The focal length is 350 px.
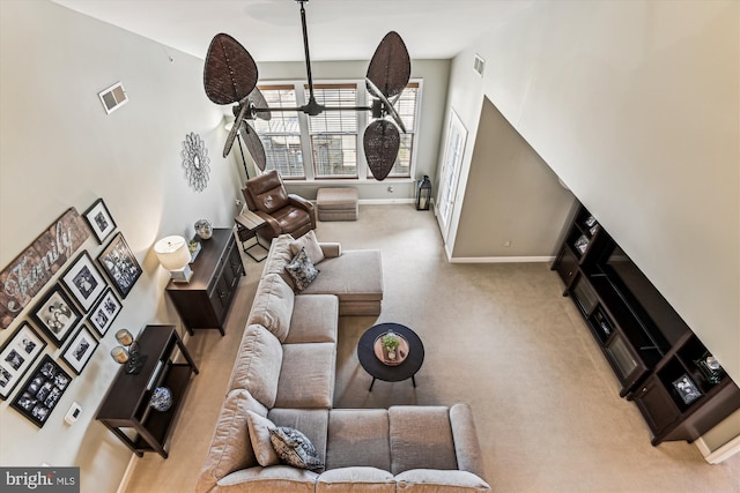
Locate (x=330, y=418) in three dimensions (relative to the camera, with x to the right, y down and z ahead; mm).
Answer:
(-340, 1469, 3020)

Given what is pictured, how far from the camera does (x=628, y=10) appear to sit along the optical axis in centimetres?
187

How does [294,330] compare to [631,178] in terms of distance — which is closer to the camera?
[631,178]

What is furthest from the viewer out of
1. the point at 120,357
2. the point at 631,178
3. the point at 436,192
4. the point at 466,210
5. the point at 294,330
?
the point at 436,192

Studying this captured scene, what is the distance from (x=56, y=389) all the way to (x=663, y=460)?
4.97 meters

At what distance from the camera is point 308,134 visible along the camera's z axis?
238 inches

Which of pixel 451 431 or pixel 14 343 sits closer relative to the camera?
pixel 14 343

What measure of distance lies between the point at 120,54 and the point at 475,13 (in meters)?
3.20

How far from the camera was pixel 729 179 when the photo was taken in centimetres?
147

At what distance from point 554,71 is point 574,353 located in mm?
3056

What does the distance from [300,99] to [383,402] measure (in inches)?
183

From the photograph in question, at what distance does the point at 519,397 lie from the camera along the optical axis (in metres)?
3.64

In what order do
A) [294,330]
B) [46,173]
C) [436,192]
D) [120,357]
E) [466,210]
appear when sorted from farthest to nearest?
[436,192], [466,210], [294,330], [120,357], [46,173]

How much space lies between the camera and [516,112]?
10.6ft

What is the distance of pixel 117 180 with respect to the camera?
317 cm

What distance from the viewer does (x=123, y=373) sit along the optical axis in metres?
3.11

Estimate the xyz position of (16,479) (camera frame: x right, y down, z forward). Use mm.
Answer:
(-2229, 1474, 2234)

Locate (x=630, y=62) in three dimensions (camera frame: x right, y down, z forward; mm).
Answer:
(1386, -977, 1882)

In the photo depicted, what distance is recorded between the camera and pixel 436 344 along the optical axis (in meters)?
4.14

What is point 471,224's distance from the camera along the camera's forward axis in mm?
4934

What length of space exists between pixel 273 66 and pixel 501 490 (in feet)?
19.4

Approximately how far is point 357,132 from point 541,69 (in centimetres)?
374

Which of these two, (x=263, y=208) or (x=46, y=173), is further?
(x=263, y=208)
